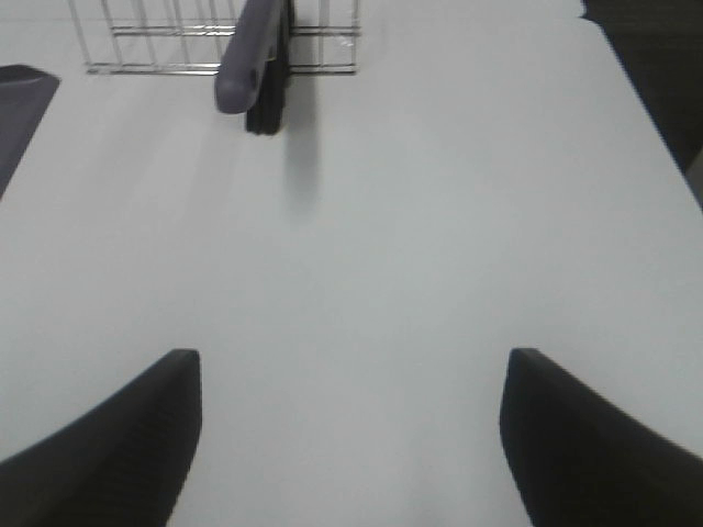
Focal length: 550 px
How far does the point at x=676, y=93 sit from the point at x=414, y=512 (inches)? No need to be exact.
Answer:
80 inches.
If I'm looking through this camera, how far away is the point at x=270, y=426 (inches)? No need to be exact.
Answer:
14 inches.
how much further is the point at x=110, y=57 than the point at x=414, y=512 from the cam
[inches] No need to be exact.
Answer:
12 inches.
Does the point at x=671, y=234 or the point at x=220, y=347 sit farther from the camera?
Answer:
The point at x=671, y=234.
